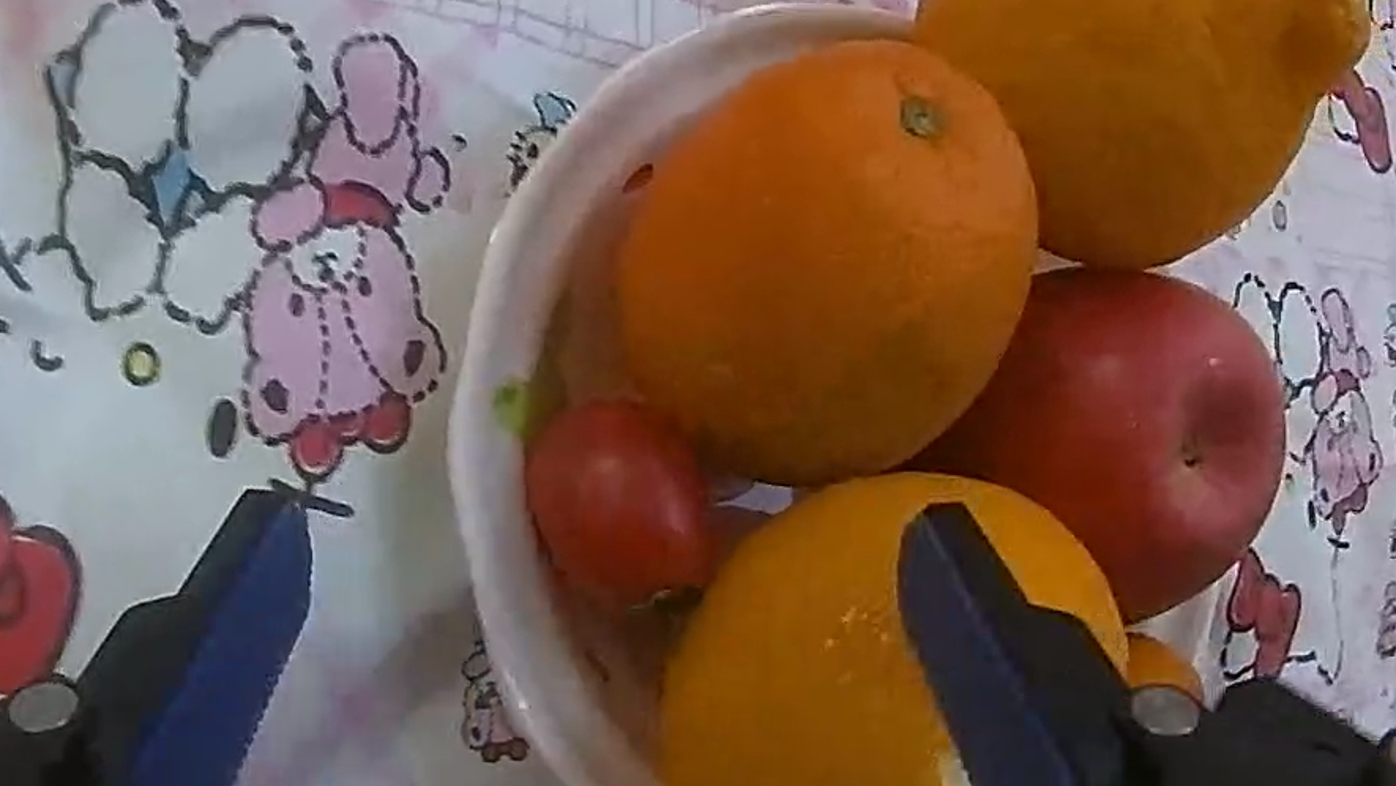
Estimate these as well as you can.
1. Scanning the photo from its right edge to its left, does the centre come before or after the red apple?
After.
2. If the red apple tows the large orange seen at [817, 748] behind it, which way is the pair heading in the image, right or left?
Right.
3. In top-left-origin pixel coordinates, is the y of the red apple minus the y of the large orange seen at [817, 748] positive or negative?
Negative.
